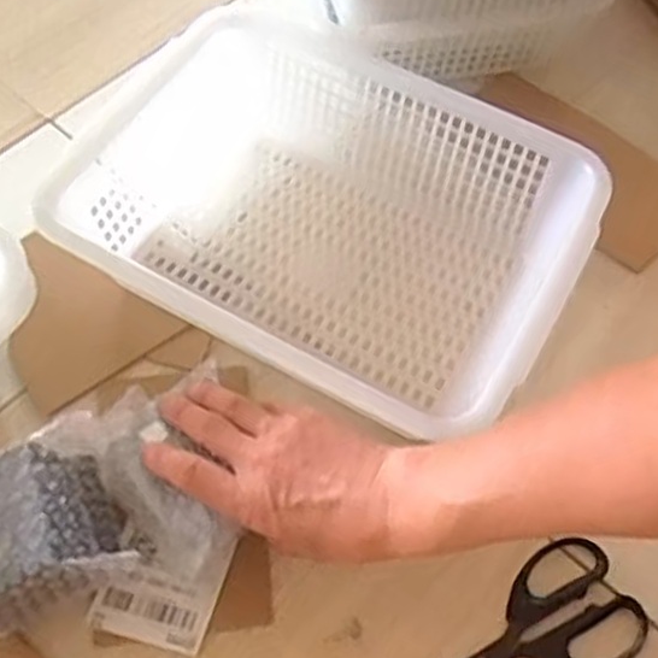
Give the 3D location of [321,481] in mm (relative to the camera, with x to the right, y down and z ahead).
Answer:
(-4, 87, 517)

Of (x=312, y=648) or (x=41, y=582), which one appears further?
(x=312, y=648)

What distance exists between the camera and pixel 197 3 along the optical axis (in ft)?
2.920

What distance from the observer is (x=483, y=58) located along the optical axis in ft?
2.637

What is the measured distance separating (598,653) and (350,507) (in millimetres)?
201

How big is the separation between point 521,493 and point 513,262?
327 mm

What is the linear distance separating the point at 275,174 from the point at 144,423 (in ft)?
0.890

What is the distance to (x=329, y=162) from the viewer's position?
30.06 inches

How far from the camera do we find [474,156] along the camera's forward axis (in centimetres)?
69.4

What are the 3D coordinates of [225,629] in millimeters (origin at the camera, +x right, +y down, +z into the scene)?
(-66, 192, 580)

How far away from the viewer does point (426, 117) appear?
69.7 cm

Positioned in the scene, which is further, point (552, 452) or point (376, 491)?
point (376, 491)

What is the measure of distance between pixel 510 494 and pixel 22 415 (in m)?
0.388

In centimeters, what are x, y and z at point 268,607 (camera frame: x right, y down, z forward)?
(-3.9, 18.0, 58.6)

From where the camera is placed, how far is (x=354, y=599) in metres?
0.590

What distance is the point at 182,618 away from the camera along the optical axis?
58.2 centimetres

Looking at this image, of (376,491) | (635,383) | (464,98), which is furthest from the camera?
(464,98)

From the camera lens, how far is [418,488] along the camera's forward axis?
482 mm

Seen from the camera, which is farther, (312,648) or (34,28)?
(34,28)

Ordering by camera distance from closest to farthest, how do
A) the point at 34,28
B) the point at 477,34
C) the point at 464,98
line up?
the point at 464,98, the point at 477,34, the point at 34,28

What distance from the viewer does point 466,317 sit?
695mm

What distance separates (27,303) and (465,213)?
35.2 cm

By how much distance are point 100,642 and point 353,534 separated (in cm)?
19.4
